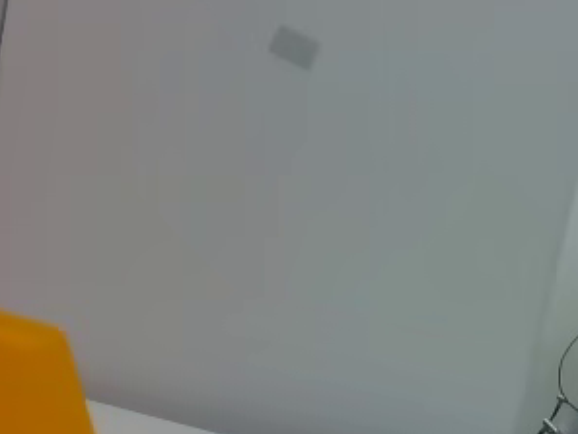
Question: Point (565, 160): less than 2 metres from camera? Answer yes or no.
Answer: yes

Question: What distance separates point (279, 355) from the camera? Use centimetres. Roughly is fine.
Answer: 80

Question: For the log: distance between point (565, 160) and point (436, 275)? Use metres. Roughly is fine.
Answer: 0.11

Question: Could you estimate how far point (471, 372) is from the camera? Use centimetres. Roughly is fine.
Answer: 78

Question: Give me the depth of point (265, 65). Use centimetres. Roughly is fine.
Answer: 78

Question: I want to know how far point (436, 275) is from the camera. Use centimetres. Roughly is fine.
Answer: 77

